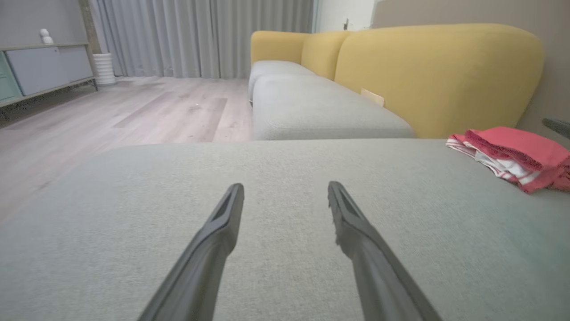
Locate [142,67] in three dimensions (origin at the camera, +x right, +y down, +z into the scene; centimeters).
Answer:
(-223.2, -160.6, 333.6)

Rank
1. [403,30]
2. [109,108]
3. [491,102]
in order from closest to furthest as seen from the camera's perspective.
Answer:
[491,102] < [403,30] < [109,108]

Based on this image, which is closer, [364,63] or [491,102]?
[491,102]

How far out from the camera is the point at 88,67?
2.251 m

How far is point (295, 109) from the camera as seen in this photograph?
780 millimetres

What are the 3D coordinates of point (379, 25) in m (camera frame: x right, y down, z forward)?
(0.713, -1.090, 1.600)

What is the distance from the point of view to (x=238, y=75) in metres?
3.624

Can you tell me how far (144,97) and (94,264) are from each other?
100.76 inches

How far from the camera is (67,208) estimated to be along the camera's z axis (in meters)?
0.276

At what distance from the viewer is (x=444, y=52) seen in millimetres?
697

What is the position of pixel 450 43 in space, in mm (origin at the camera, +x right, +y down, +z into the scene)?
(543, -412, 684)

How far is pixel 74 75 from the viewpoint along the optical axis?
205.1 centimetres

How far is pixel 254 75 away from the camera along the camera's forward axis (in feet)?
5.990

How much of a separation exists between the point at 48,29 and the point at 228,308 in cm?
346.8

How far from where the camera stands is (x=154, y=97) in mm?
2241

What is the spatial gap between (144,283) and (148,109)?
2.116 m

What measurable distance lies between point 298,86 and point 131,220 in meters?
1.039

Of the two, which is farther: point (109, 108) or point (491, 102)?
point (109, 108)

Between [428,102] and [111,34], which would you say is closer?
[428,102]

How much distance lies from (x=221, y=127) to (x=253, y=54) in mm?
1627

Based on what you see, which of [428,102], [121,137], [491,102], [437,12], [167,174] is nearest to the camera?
[167,174]

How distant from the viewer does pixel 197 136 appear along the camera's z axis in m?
1.435

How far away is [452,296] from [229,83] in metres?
3.379
